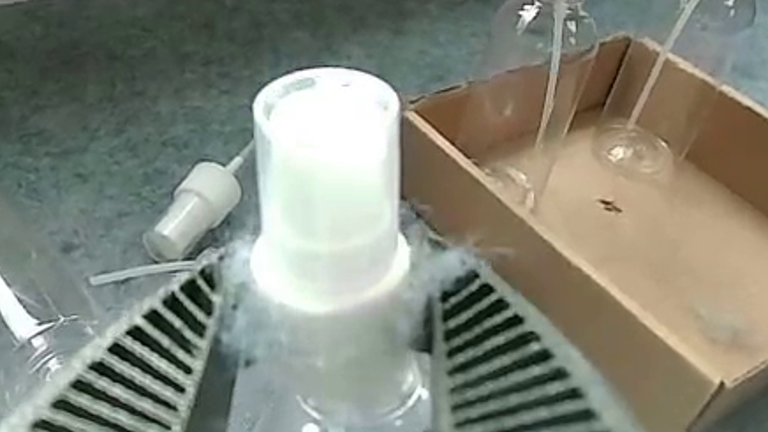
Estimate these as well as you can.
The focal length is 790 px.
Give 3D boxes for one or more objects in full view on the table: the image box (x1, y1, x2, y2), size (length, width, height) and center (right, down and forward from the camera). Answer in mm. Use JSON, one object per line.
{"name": "white spray nozzle", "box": [143, 155, 243, 263], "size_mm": [48, 21, 21], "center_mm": [-76, -1, 316]}

